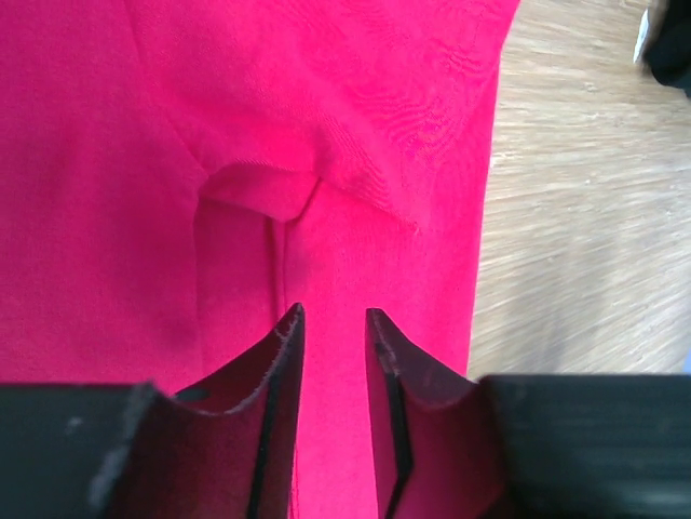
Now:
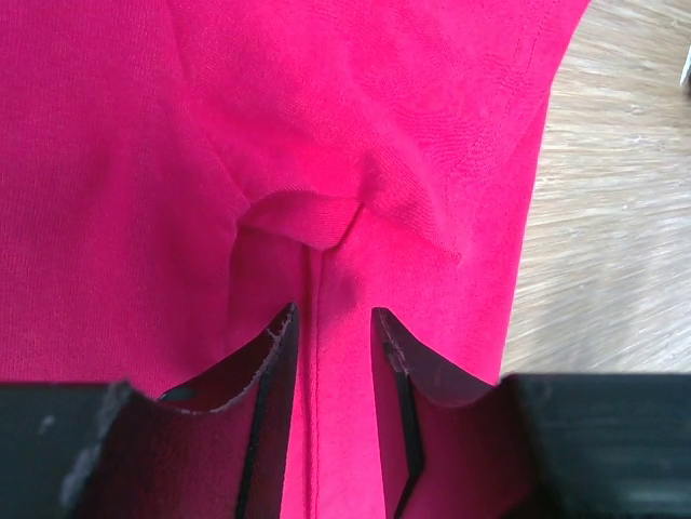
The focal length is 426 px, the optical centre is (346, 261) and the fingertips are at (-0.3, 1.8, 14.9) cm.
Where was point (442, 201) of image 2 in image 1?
[397, 174]
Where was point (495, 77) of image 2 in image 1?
[441, 57]
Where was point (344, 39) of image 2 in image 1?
[292, 24]
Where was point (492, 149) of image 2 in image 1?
[445, 126]
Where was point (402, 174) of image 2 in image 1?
[355, 149]
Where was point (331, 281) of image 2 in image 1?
[294, 251]
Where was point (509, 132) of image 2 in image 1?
[460, 109]
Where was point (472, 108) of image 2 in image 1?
[421, 87]
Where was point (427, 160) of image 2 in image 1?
[380, 136]
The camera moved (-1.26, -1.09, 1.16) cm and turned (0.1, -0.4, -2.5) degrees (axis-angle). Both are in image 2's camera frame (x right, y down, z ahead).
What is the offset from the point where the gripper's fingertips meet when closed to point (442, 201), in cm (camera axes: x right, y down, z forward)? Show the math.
Match in image 1: (397, 174)
Lens distortion: small
Without the rotation = (397, 174) rotated by (-0.1, 0.4, 2.5) degrees = (404, 177)
Shift in x = 404 - 442 = -38 px
Pixels from centre = 404 - 346 = 58 px
Depth = (focal length × move right - pixels from centre × move ahead) / shift = (426 × (-1.26) - 58 × 1.16) / (-38) = (-536.76 - 67.28) / (-38) = -604.04 / (-38) = 15.9 cm
Right of the camera = (x - centre x) × depth / focal length = (442 - 346) × 15.9 / 426 = 3.6 cm
Down from the camera = (y - centre y) × depth / focal length = (201 - 261) × 15.9 / 426 = -2.2 cm
From the fingertips = (right, down, depth) - fingertips = (3.6, -2.2, 15.9) - (-0.3, 1.8, 14.9) = (3.9, -4.0, 1.0) cm
Between the fingers? no
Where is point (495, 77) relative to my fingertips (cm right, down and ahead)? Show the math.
Match in image 1: (441, 57)
Lens distortion: small
Without the rotation = (441, 57) rotated by (-0.1, 0.4, 2.5) degrees = (453, 62)
Shift in x = 453 - 495 = -42 px
Pixels from centre = 453 - 346 = 107 px
Depth = (focal length × move right - pixels from centre × move ahead) / shift = (426 × (-1.26) - 107 × 1.16) / (-42) = (-536.76 - 124.12) / (-42) = -660.88 / (-42) = 15.7 cm
Right of the camera = (x - centre x) × depth / focal length = (495 - 346) × 15.7 / 426 = 5.5 cm
Down from the camera = (y - centre y) × depth / focal length = (77 - 261) × 15.7 / 426 = -6.8 cm
From the fingertips = (right, down, depth) - fingertips = (5.5, -6.8, 15.7) - (-0.3, 1.8, 14.9) = (5.8, -8.6, 0.8) cm
Between the fingers? no
